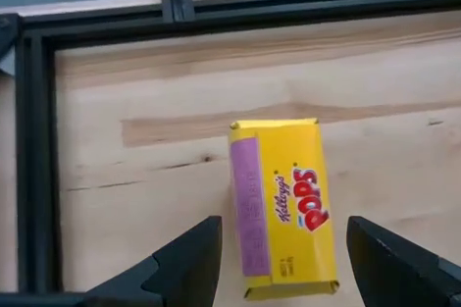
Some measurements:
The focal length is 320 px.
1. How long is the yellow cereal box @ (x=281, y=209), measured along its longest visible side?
approximately 73 mm
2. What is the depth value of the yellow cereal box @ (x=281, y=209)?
approximately 130 mm
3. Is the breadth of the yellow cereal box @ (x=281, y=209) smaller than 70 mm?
yes
